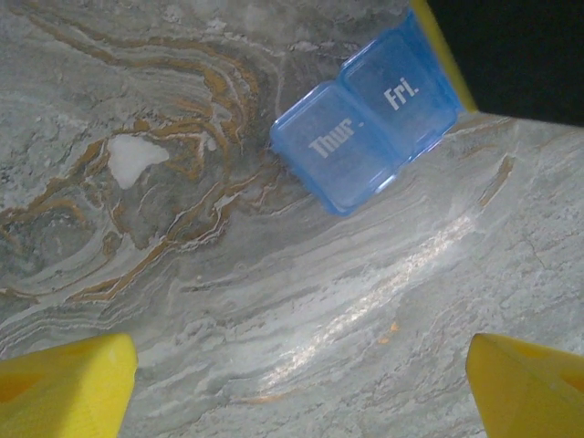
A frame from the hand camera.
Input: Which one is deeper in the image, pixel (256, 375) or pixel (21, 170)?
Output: pixel (256, 375)
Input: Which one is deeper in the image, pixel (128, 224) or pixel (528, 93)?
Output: pixel (128, 224)
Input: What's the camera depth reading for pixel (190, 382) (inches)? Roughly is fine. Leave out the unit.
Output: 6
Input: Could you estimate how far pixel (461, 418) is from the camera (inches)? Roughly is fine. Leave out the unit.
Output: 7
